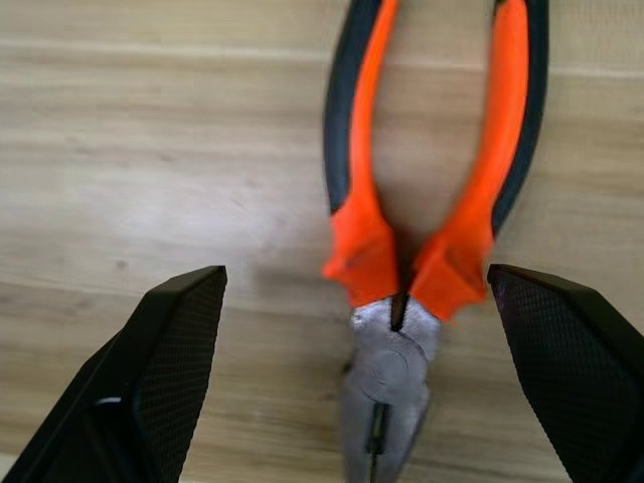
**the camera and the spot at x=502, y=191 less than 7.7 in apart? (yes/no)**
yes

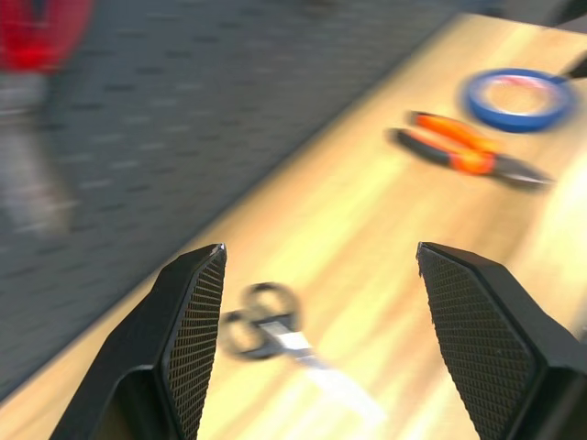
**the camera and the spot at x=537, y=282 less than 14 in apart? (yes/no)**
yes

